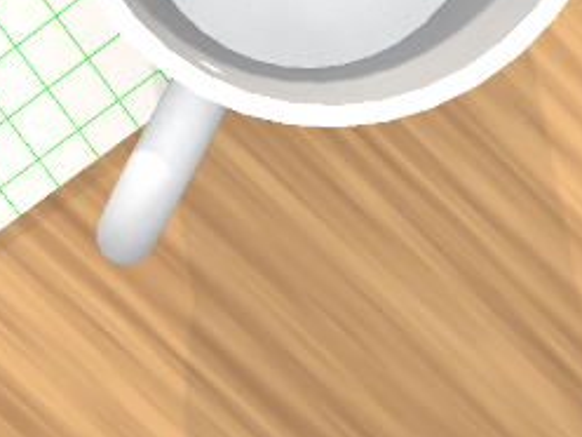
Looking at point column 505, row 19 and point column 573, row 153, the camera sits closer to point column 505, row 19.
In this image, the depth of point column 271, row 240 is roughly 25.3cm.
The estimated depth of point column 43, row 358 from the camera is 25.7cm.
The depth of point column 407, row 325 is 25.8cm.
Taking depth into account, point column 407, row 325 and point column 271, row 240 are 3.7cm apart.
